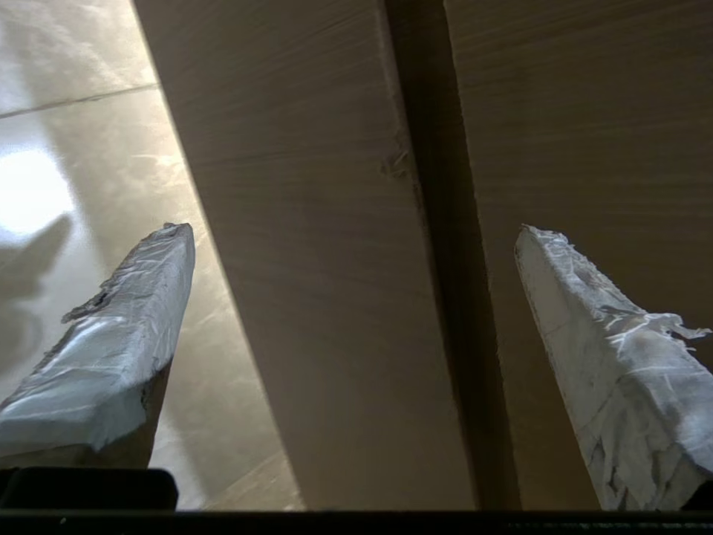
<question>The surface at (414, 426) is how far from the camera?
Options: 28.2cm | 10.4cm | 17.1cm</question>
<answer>28.2cm</answer>
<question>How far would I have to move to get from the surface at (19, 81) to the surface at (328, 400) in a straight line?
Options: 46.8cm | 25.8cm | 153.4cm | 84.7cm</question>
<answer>46.8cm</answer>
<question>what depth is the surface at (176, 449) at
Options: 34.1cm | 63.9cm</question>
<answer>63.9cm</answer>
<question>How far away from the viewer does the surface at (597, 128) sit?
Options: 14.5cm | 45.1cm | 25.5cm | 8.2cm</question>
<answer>14.5cm</answer>
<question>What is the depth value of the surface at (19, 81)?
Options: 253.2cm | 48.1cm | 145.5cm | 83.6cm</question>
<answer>48.1cm</answer>
